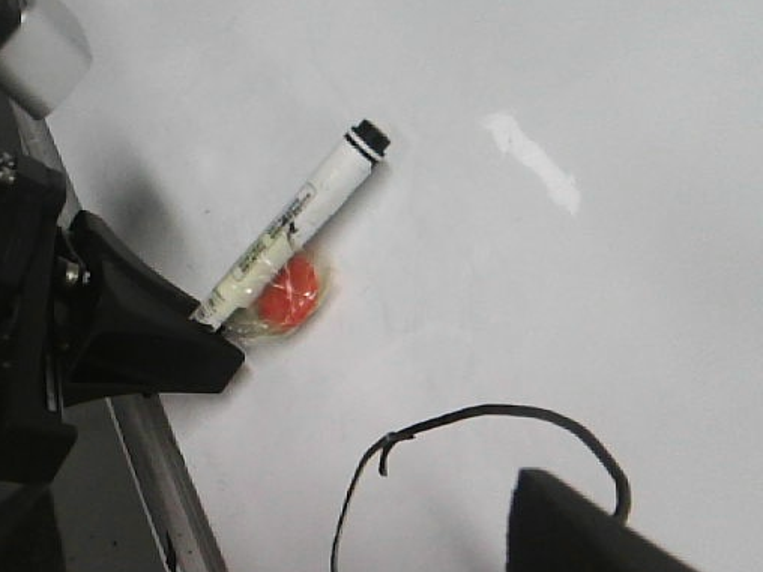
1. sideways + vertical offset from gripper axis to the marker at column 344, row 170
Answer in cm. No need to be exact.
2 cm right, 3 cm up
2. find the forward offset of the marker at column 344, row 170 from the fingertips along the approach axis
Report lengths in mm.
171 mm
